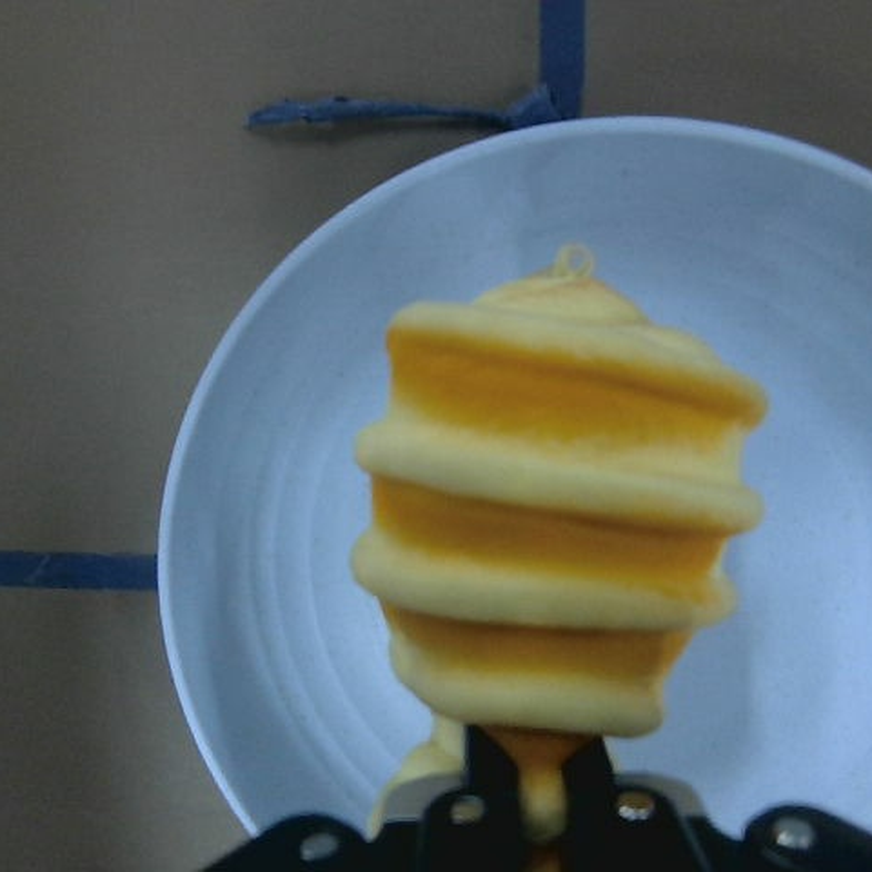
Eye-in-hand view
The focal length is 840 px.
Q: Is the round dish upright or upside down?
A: Upright
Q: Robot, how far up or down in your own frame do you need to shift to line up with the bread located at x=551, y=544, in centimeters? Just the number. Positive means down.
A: -4.9
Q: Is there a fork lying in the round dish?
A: No, there is no fork in the dish.
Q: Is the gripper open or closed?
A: Partly open, jaws around the narrow end
